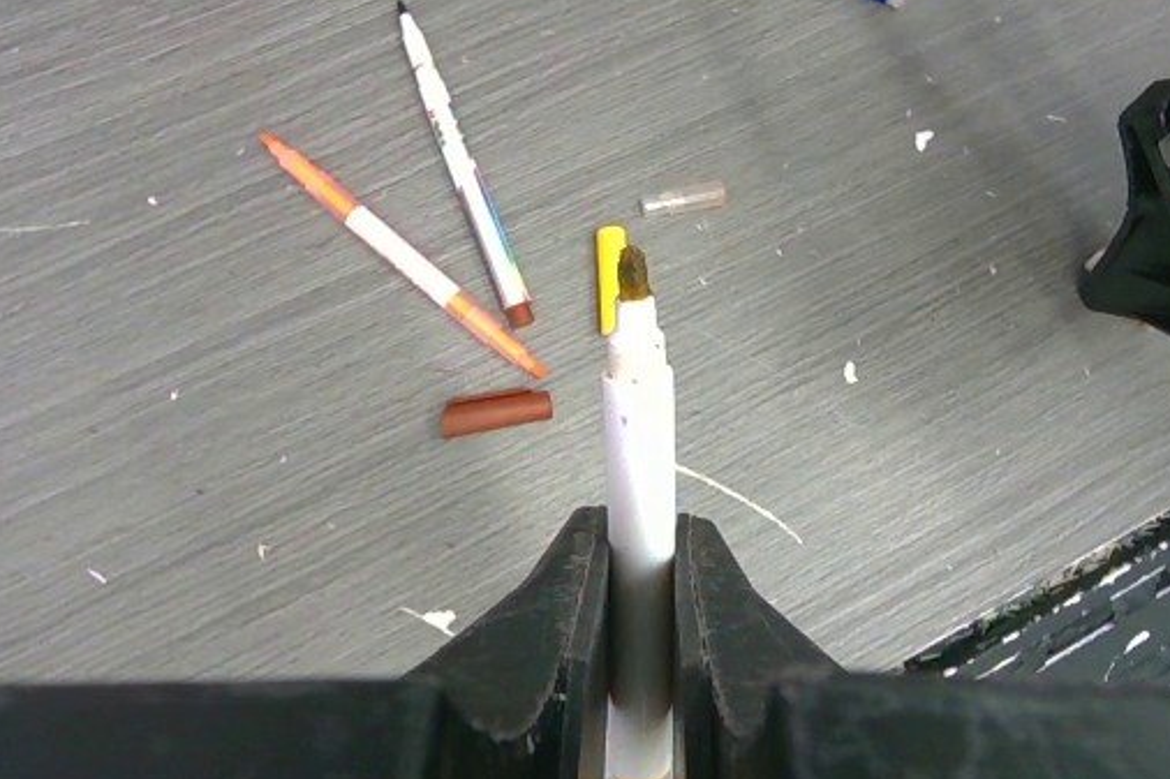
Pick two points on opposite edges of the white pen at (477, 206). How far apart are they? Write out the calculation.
Real size ≈ 13.3 cm
Edges: (398, 6), (525, 324)
Size in the image = √((525 - 398)² + (324 - 6)²) = 342 px
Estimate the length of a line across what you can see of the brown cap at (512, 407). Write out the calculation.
Real size ≈ 4.1 cm
Edges: (442, 420), (551, 400)
Size in the image = √((551 - 442)² + (420 - 400)²) = 111 px
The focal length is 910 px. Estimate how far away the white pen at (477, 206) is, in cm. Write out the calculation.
Depth = focal length × real size / size in the image = 910 × 13.3 / 342 = 35.4 cm
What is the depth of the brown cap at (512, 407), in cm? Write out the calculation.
Depth = focal length × real size / size in the image = 910 × 4.1 / 111 = 33.6 cm
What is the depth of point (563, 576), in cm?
11.0
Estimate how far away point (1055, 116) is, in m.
0.40
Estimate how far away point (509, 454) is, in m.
0.35
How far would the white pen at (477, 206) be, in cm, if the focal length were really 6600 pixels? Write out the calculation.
Depth = focal length × real size / size in the image = 6600 × 13.3 / 342 = 256.7 cm
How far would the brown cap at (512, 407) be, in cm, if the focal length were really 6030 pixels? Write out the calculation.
Depth = focal length × real size / size in the image = 6030 × 4.1 / 111 = 222.7 cm
